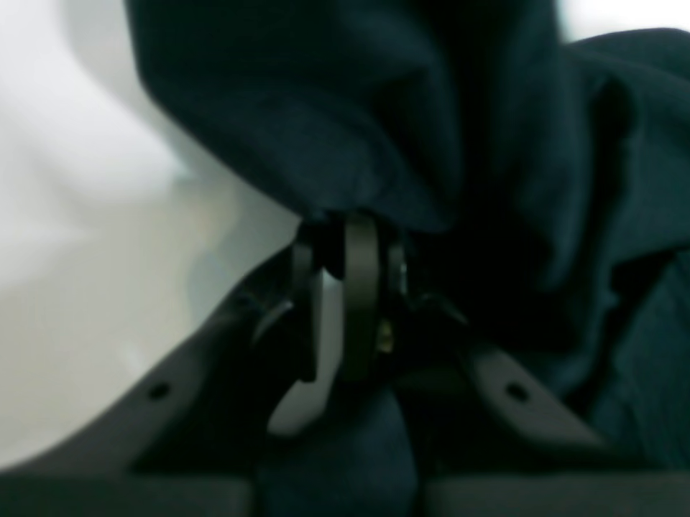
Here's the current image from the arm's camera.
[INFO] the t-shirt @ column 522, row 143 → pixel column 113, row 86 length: 14 cm
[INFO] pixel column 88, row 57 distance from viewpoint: 13 cm
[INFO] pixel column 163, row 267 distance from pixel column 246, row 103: 6 cm
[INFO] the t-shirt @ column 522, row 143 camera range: 14 cm
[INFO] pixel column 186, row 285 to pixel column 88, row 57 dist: 8 cm
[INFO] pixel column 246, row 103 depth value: 12 cm
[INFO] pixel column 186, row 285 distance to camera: 13 cm
